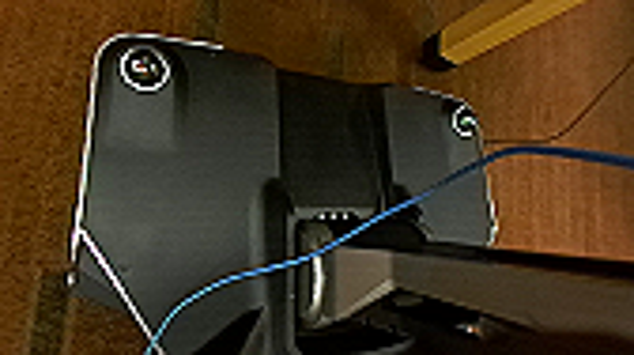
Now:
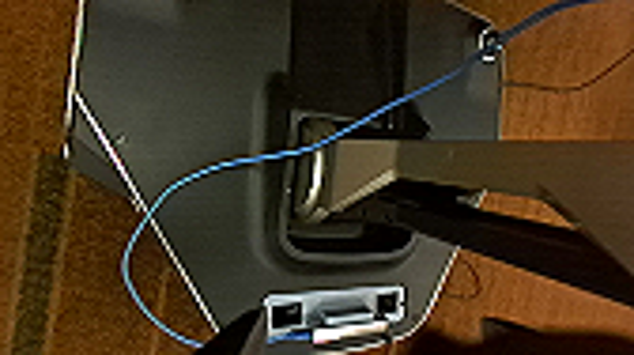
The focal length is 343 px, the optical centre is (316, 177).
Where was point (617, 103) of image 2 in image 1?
[596, 146]
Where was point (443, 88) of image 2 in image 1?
[427, 167]
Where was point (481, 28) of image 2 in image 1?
[453, 107]
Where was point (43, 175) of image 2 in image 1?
[44, 295]
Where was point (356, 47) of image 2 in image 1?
[341, 140]
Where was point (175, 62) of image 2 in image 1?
[174, 184]
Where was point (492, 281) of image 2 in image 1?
hidden
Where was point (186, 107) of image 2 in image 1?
[187, 225]
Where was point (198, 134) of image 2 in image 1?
[199, 250]
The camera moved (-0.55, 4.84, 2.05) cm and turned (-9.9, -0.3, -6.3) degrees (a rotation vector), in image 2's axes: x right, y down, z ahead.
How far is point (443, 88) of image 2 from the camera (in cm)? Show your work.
Same point in image 1: (427, 167)
Lens distortion: small
Without the rotation = (427, 167) rotated by (9.9, 0.3, 6.3) degrees = (435, 120)
Disparity in y = 120 - 88 = 32 px
Pixels from centre = 120 - 177 = -57 px
Depth = (focal length * move down - pixels from centre * move ahead) / disparity = (343 * 4.84 - (-57) * 2.05) / 32 = (1660.12 - (-116.85)) / 32 = 1776.97 / 32 = 55.5 cm
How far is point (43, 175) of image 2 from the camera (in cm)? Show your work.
Same point in image 1: (44, 295)
Lens distortion: small
Without the rotation = (44, 295) rotated by (9.9, 0.3, 6.3) degrees = (49, 203)
Disparity in y = 203 - 175 = 28 px
Pixels from centre = 203 - 177 = 26 px
Depth = (focal length * move down - pixels from centre * move ahead) / disparity = (343 * 4.84 - 26 * 2.05) / 28 = (1660.12 - 53.3) / 28 = 1606.82 / 28 = 57.4 cm
